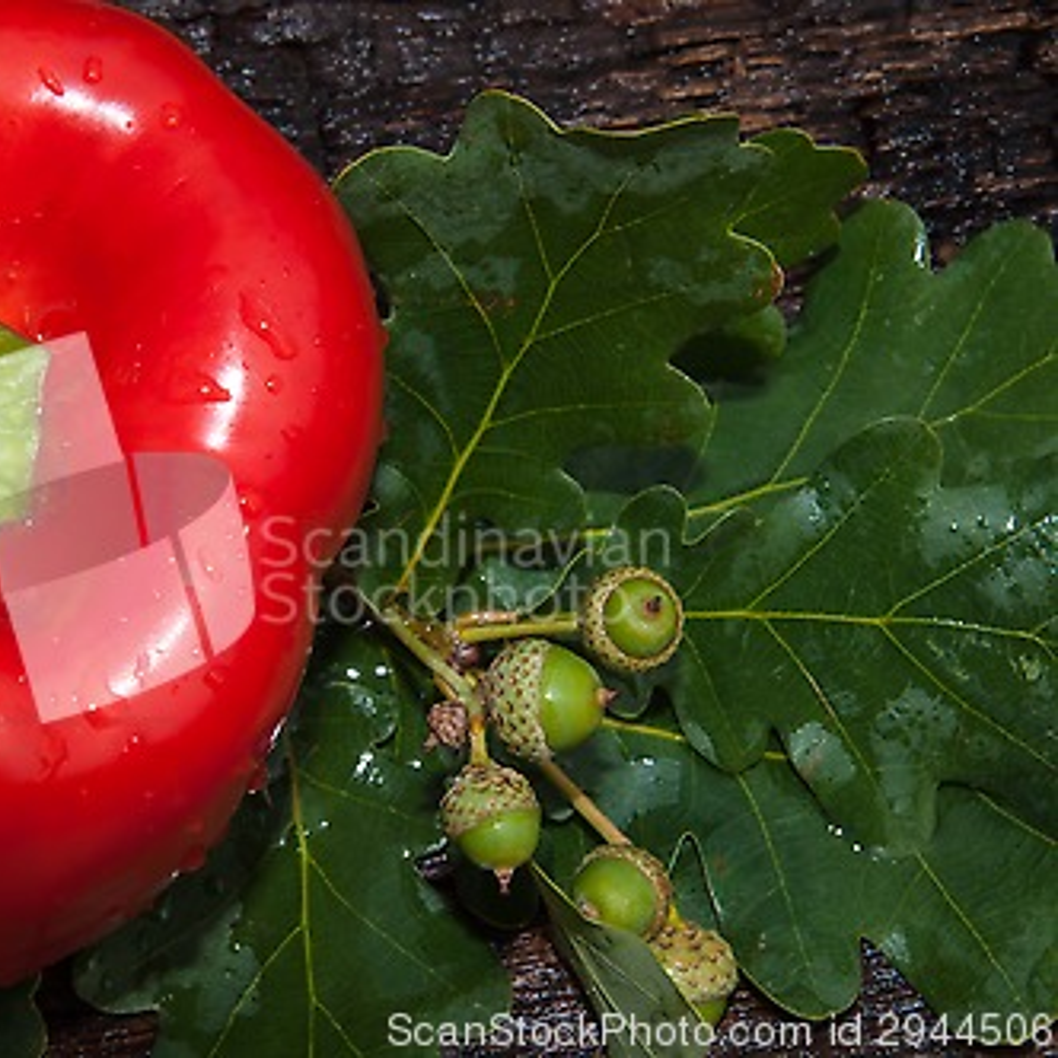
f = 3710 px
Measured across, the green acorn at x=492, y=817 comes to 0.9 cm.
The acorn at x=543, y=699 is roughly 1.2 cm across.
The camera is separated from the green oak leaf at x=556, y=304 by 39.4 cm.
